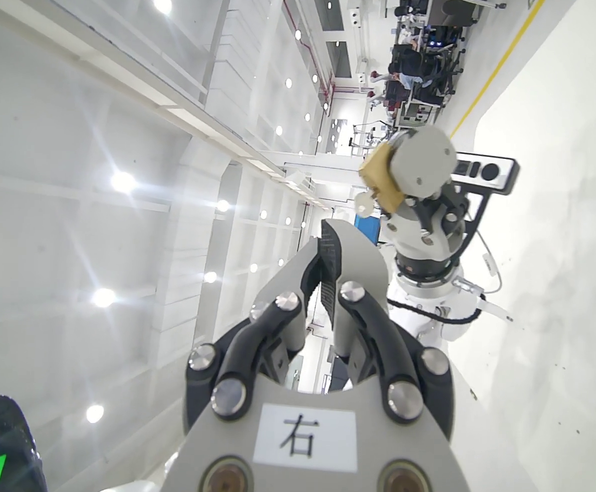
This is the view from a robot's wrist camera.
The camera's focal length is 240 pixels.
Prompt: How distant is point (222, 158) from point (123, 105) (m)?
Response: My estimate is 1.66 metres.

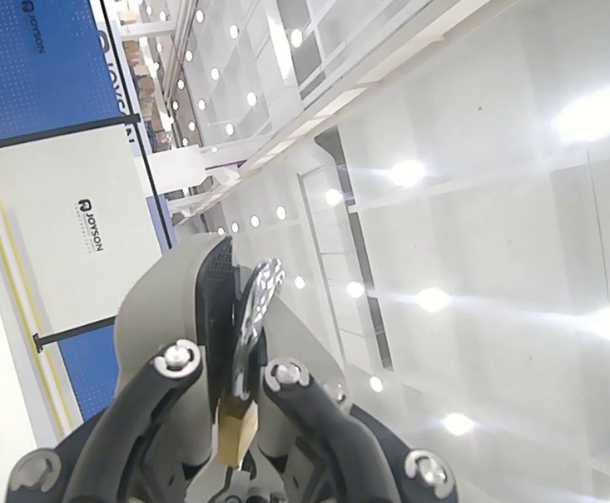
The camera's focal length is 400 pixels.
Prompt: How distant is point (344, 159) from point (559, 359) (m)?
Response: My estimate is 5.43 metres.

